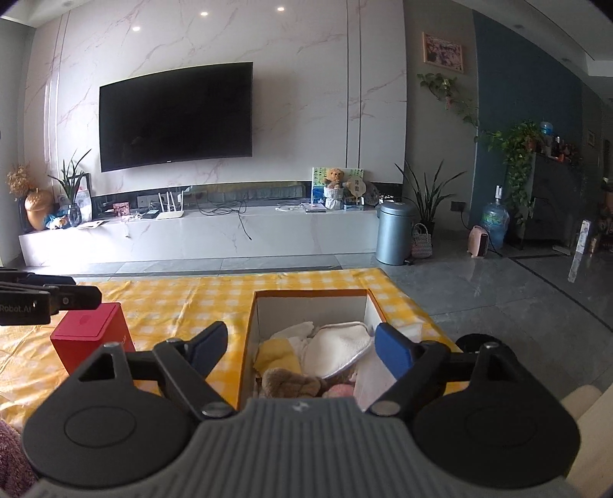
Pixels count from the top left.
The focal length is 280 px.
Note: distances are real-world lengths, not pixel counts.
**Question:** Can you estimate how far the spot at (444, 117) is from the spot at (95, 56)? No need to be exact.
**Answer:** 2.9 m

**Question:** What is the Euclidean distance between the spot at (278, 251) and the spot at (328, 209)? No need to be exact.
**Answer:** 0.5 m

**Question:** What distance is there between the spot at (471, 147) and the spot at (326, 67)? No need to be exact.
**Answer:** 1.4 m

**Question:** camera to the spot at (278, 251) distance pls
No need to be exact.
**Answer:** 2.0 m

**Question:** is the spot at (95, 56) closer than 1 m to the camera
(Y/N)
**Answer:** N

